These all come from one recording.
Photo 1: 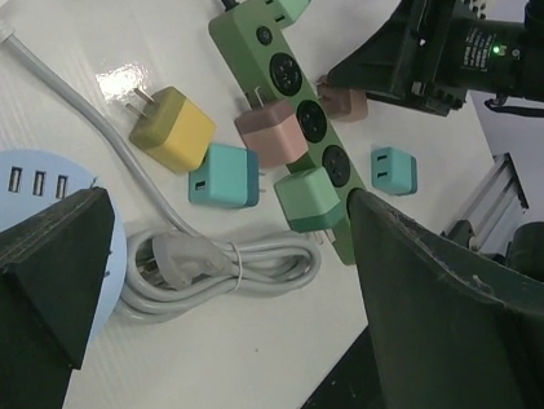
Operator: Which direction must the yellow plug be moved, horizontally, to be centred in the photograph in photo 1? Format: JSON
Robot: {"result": "right"}
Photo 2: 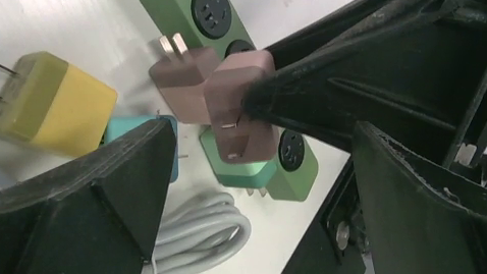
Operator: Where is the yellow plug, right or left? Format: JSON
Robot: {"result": "left"}
